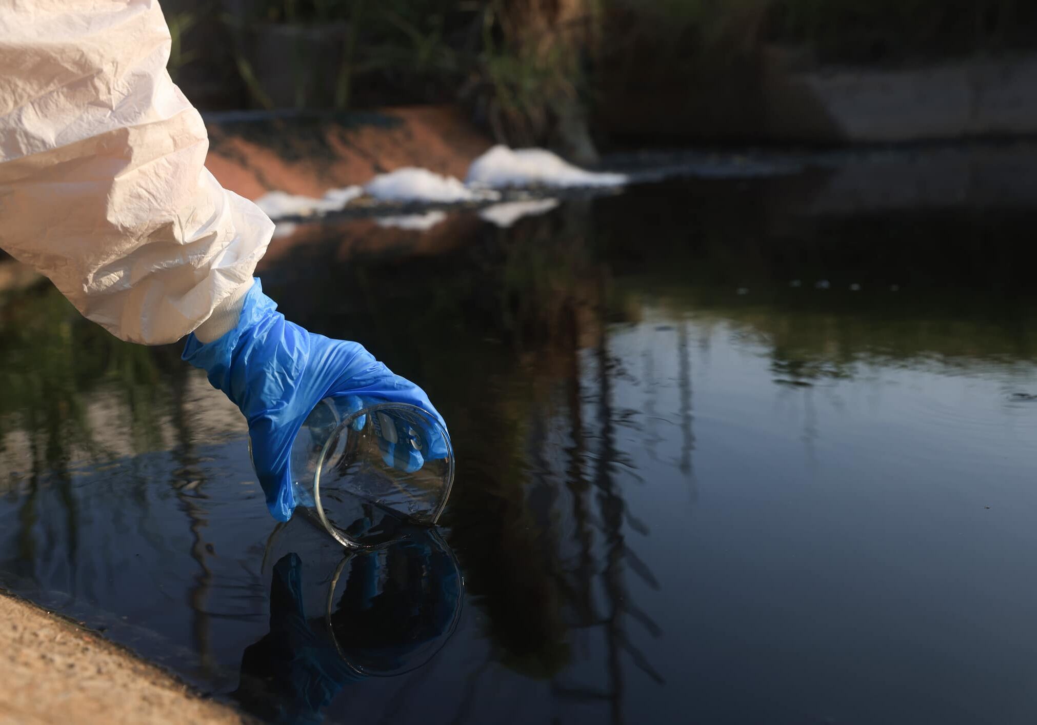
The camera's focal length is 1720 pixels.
Teleop here, how wide is the blue nitrile glove at (x=297, y=387) so I can set the jaws in inches? Return JSON.
Answer: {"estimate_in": 4.5}
I want to know how far the blue nitrile glove at (x=297, y=387) is from the camera. Report lengths in inches. Return JSON.
Answer: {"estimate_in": 42.0}
